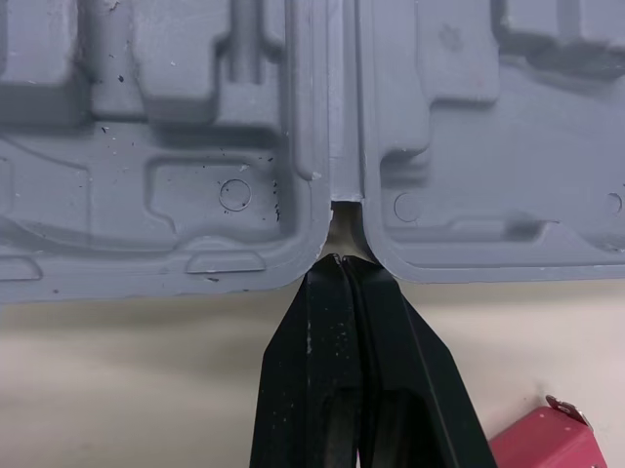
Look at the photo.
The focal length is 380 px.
### dist the point at (297, 159) to the point at (509, 436)? [metres] Just the number.
0.117

### checking depth order, the point at (583, 87) or the point at (307, 164) nearer the camera?
point at (307, 164)

### how far is the point at (144, 285) from the point at (79, 183) in real life
[metres] Just the number.
0.037

